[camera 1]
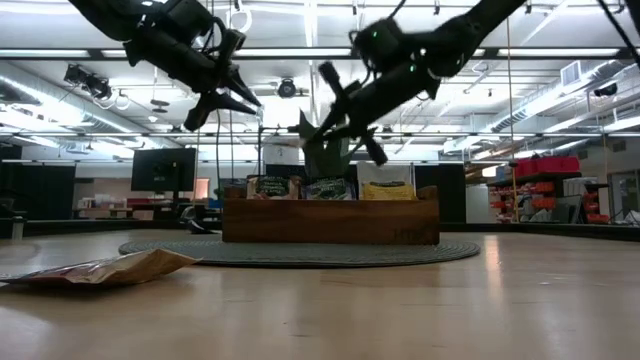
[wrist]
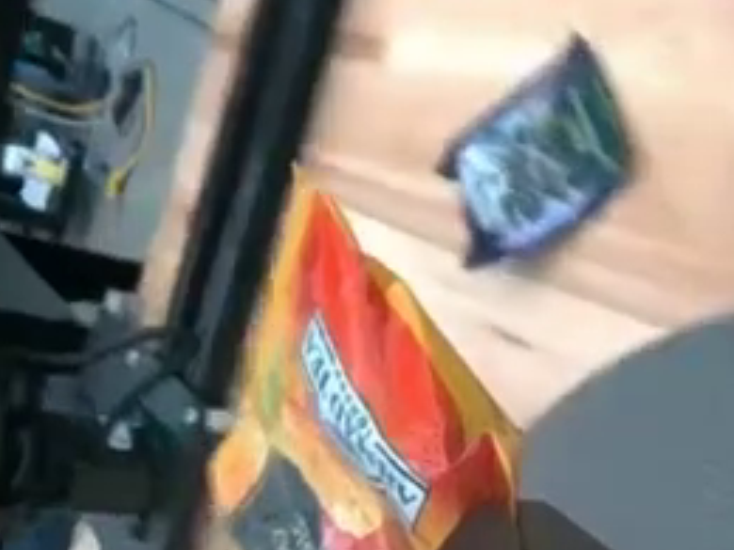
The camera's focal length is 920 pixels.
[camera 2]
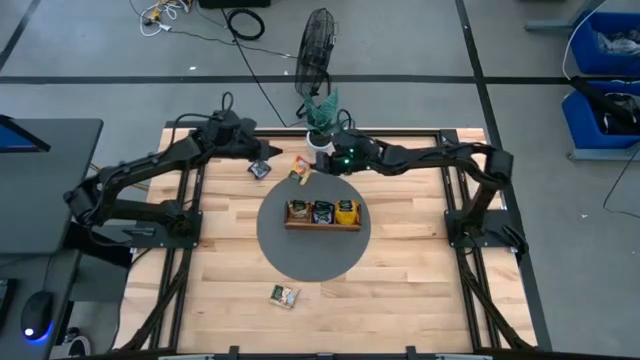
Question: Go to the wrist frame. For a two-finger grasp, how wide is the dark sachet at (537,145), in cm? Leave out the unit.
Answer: 6.9

